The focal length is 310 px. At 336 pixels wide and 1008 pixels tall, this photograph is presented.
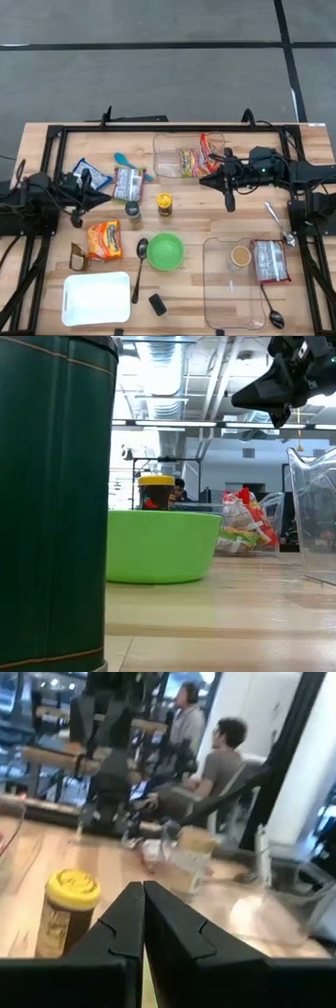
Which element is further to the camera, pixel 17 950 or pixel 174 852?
pixel 174 852

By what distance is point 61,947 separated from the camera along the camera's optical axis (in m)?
0.263

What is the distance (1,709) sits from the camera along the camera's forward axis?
3.880 meters

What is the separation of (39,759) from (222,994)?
214.0 centimetres

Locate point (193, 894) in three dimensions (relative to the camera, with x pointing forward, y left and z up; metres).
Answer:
(0.533, -0.041, -0.092)

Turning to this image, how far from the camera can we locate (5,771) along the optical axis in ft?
13.344

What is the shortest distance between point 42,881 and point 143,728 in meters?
0.272

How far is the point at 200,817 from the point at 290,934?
34.0cm

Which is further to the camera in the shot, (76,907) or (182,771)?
(182,771)

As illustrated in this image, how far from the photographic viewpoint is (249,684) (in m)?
4.000

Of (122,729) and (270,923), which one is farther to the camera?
(270,923)

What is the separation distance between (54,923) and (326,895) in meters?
0.464

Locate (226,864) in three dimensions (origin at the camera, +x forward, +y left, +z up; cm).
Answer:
(78.7, -13.8, -6.1)

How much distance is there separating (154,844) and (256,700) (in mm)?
4015

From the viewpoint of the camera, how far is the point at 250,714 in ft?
13.547

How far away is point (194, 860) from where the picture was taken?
1.698ft

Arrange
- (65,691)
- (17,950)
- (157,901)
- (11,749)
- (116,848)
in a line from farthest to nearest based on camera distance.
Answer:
(11,749) → (116,848) → (65,691) → (17,950) → (157,901)

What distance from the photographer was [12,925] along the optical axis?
348mm

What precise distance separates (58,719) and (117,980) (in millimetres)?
420

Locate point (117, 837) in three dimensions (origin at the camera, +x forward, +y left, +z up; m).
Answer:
(0.741, 0.122, 0.005)

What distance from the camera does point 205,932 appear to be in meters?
0.070

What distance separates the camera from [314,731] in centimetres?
296.4

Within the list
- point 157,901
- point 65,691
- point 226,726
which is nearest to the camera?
point 157,901
